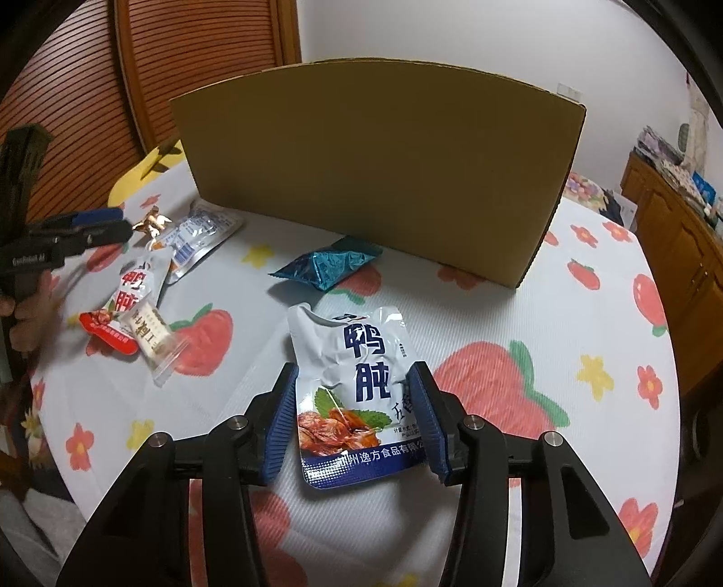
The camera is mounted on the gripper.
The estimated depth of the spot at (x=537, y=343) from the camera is 135mm.
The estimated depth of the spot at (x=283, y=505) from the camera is 91mm.
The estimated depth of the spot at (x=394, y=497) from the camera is 93mm.
